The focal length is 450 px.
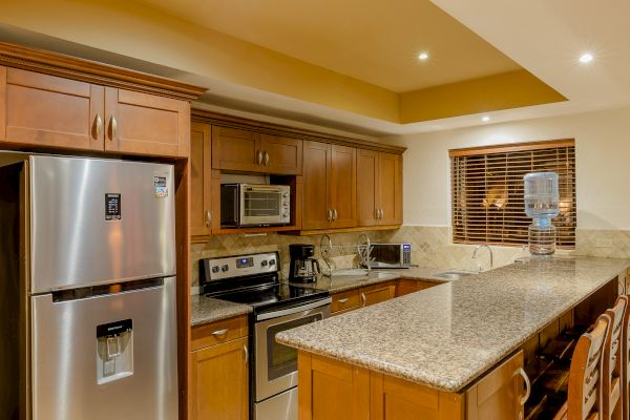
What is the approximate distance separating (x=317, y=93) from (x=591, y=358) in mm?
2416

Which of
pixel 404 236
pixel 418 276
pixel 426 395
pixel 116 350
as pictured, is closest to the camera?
pixel 426 395

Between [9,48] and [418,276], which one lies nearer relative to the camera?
[9,48]

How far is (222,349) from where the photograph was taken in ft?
8.76

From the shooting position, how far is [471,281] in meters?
2.61

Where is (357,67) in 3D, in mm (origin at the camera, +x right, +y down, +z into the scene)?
(323, -1082, 3395)

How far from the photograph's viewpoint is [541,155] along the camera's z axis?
398 cm

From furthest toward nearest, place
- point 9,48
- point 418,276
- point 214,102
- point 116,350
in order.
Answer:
1. point 418,276
2. point 214,102
3. point 116,350
4. point 9,48

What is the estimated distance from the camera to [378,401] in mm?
1433

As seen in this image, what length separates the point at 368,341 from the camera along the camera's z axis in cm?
154

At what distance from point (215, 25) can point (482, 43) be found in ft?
5.55

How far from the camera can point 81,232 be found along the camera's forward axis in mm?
2004

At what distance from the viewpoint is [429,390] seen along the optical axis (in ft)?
4.28

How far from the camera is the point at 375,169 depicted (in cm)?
442

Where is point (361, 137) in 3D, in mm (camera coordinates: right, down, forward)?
(500, -781, 4777)

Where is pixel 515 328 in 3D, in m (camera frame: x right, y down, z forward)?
(0.74, 0.44, 1.66)

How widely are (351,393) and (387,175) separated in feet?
10.8

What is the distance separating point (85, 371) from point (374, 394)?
1.36 meters

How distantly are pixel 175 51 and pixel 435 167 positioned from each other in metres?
2.95

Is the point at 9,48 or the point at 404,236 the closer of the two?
the point at 9,48

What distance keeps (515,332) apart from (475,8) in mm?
1262

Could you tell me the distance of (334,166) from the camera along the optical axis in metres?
3.93

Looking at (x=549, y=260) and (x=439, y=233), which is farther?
(x=439, y=233)
